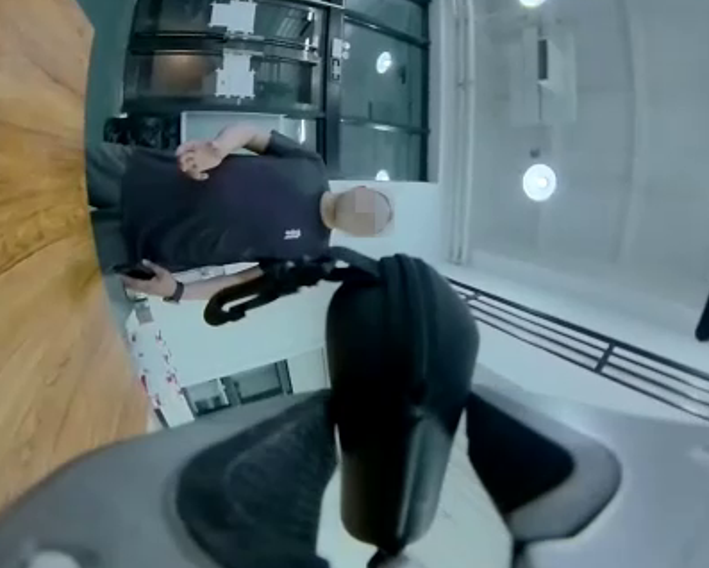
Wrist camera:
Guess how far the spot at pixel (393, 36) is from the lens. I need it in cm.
~285.5 centimetres.

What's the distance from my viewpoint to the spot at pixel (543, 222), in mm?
~3068 millimetres.

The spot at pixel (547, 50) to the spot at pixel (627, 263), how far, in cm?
~281.3 centimetres.

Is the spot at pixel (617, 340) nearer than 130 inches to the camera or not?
Yep.

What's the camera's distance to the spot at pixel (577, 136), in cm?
~238.0 centimetres.

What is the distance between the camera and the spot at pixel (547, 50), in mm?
~2040 millimetres.

